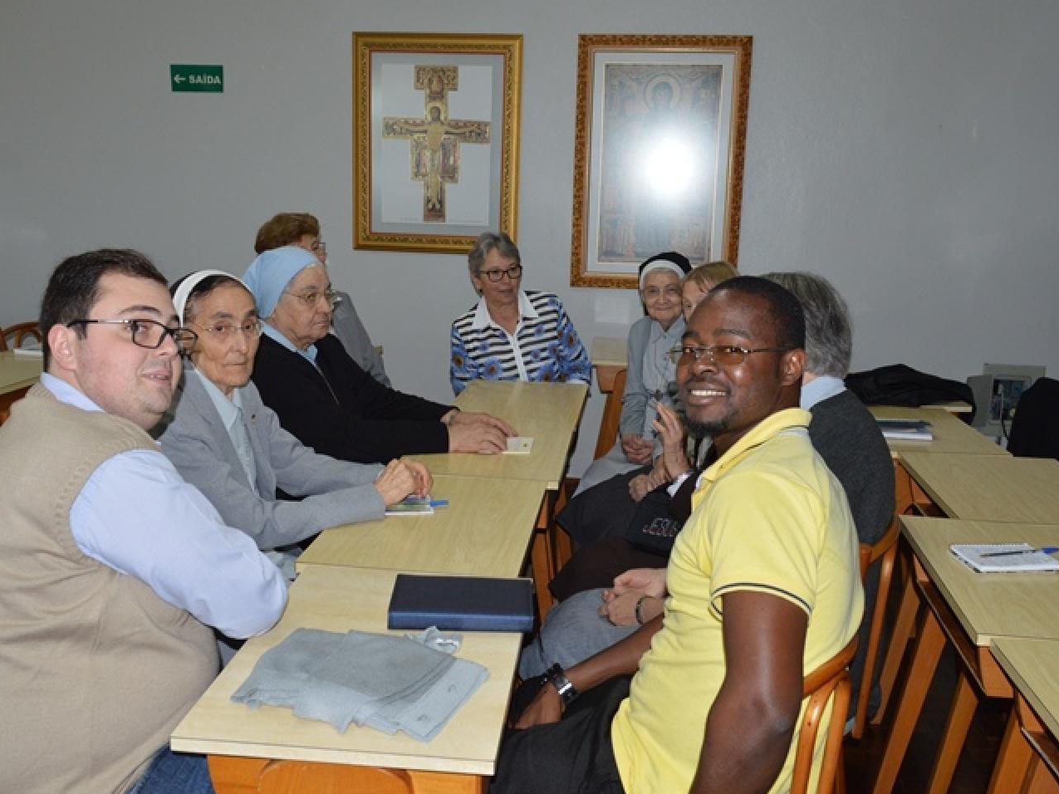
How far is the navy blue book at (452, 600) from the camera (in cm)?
176.0
